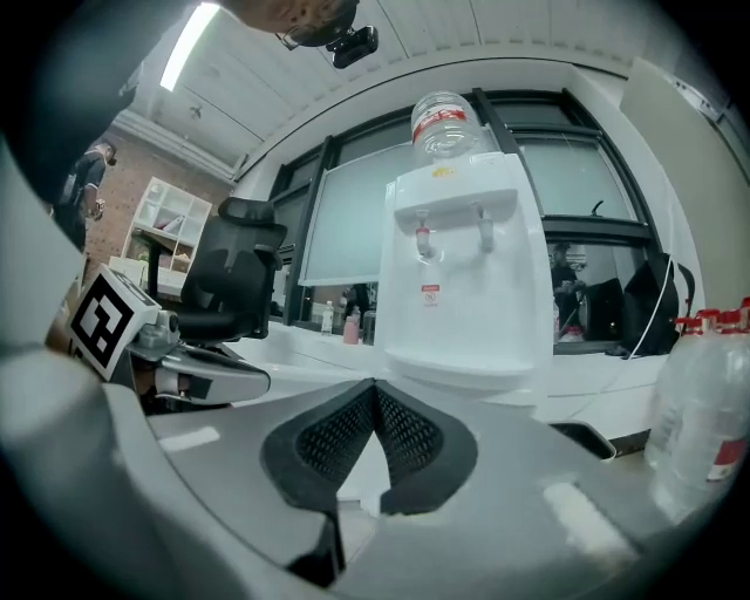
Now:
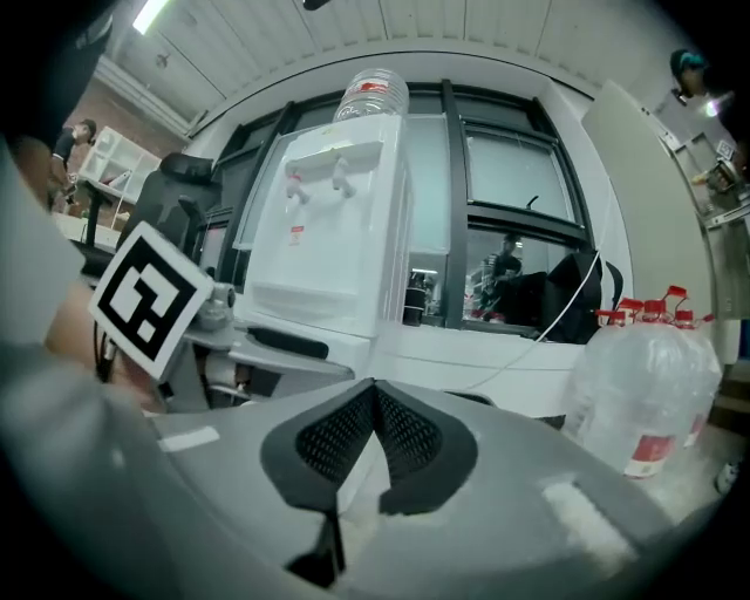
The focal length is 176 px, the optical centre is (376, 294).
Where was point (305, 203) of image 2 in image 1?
[431, 257]
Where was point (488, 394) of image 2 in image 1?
[587, 419]
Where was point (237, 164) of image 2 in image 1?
[288, 202]
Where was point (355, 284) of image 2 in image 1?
[518, 350]
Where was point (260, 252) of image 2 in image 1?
[389, 314]
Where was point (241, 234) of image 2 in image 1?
[306, 271]
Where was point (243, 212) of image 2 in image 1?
[304, 249]
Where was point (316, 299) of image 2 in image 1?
[494, 375]
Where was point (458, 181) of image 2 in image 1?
hidden
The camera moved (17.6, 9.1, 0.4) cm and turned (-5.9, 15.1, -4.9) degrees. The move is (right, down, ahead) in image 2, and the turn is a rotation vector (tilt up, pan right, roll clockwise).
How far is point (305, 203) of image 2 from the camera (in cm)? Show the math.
Match in image 1: (431, 257)
Lens distortion: too large to triangulate
Depth by eye ≈ 33.5 cm
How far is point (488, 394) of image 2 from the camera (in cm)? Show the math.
Match in image 1: (587, 419)
Lens distortion: too large to triangulate
Depth by eye ≈ 49.3 cm
